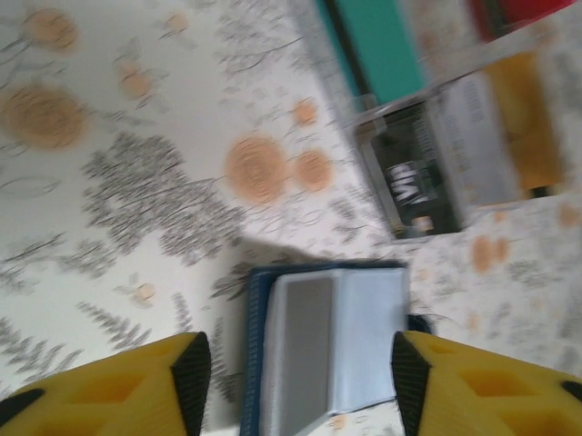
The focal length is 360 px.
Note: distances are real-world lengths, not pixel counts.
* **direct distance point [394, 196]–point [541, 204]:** 0.295 meters
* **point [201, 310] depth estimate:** 0.191 meters
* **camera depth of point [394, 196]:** 0.255 meters
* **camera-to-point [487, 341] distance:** 0.357 meters
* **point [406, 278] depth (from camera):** 0.281 meters
